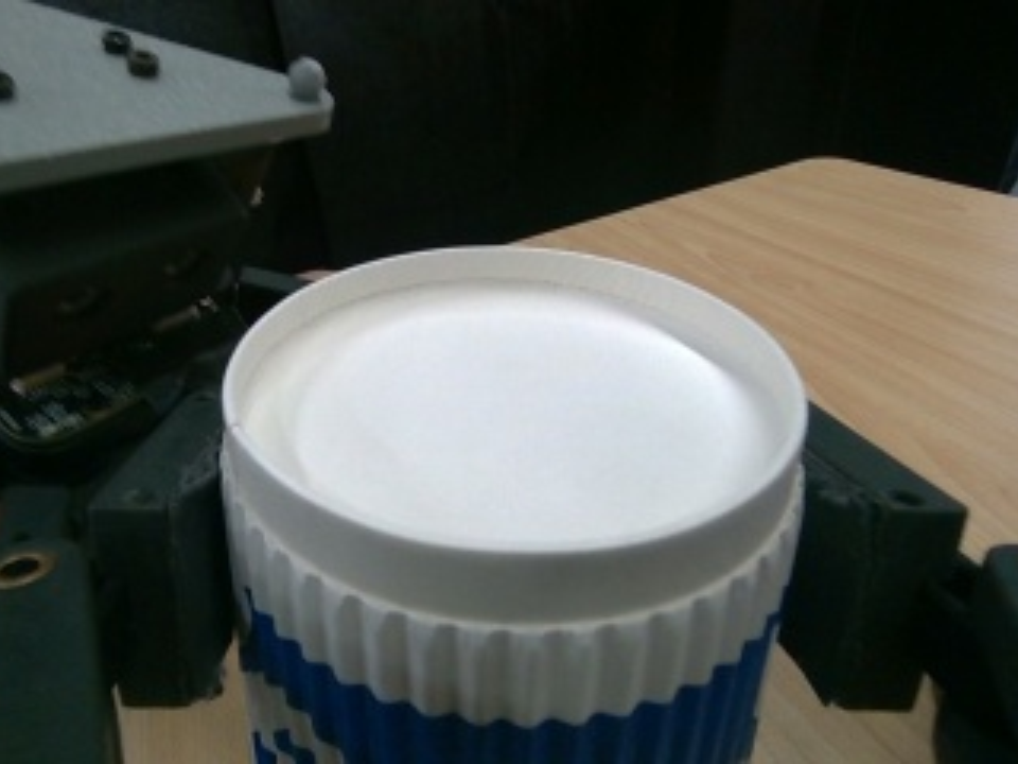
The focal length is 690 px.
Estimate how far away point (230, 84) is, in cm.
11.4
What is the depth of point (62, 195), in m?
0.107
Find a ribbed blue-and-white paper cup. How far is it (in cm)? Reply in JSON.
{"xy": [516, 415], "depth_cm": 7.3}
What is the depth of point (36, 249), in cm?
10.2
